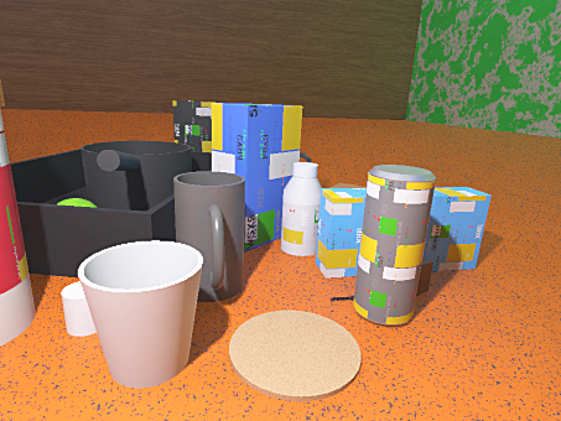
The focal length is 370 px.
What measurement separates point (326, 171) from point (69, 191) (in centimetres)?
60.9

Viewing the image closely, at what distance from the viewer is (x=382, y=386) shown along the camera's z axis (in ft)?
0.834

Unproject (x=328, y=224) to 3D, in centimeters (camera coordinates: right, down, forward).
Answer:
(5.2, 1.5, 39.1)

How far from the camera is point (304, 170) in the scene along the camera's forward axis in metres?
0.438

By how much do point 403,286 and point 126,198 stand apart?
41.8 cm

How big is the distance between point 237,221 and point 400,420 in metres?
0.199

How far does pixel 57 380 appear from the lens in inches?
9.66

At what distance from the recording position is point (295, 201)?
0.441 m

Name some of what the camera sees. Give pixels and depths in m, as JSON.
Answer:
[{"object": "coaster", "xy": [295, 355], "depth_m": 0.274}, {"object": "mug", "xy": [200, 228], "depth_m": 0.326}, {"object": "can", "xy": [393, 243], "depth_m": 0.297}, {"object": "cup", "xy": [144, 317], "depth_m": 0.219}]

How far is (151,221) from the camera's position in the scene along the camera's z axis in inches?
13.92

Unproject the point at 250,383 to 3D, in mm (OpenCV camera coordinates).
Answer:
(-19, 115, 247)

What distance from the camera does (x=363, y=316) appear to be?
1.073 feet

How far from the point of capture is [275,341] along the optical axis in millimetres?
290

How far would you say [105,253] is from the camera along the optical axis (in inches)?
10.25
